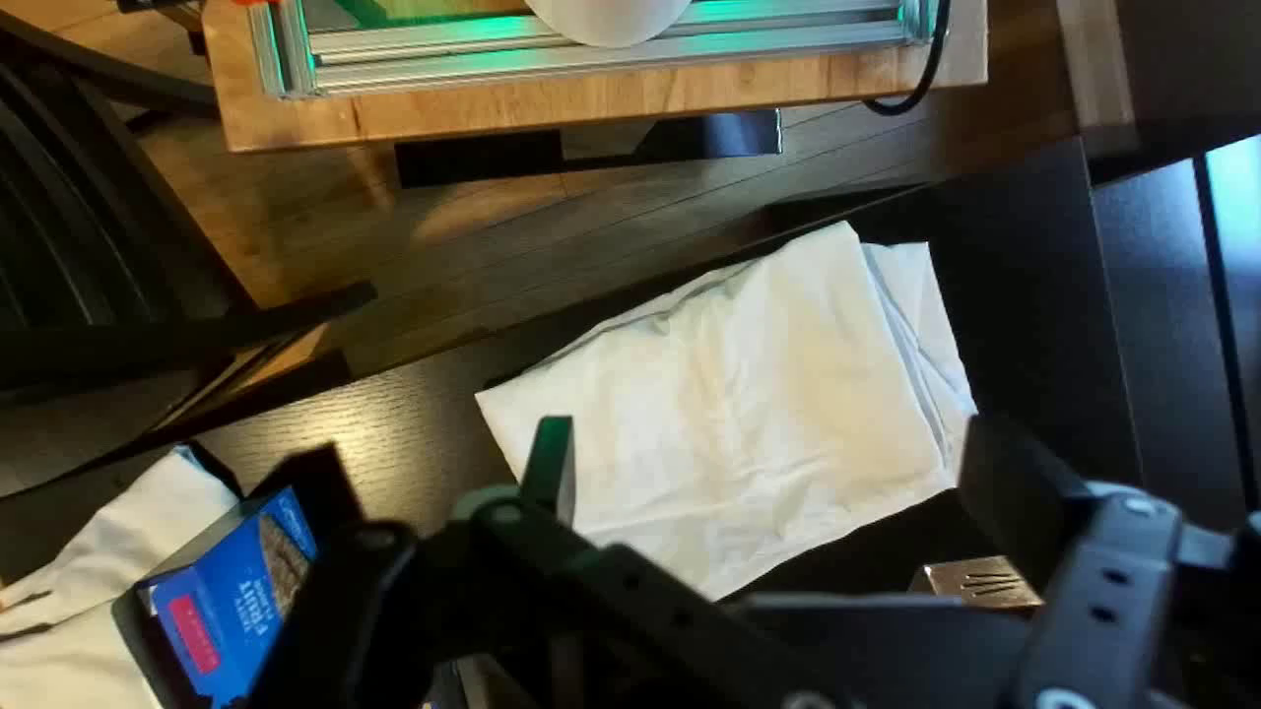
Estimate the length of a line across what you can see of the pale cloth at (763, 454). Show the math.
Physical size ≈ 24.7 cm
Endpoints: (684, 287), (808, 548)
Apparent size = √((808 − 684)² + (548 − 287)²) = 289 px
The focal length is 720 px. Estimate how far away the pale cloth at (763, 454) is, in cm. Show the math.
Depth = focal length × physical size ÷ apparent size = 720 × 24.7 ÷ 289 = 61.5 cm
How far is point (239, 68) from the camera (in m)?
0.562
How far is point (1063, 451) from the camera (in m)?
0.644
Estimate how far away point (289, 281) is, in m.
1.429
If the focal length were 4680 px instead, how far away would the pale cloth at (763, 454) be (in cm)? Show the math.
Depth = focal length × physical size ÷ apparent size = 4680 × 24.7 ÷ 289 = 400.0 cm
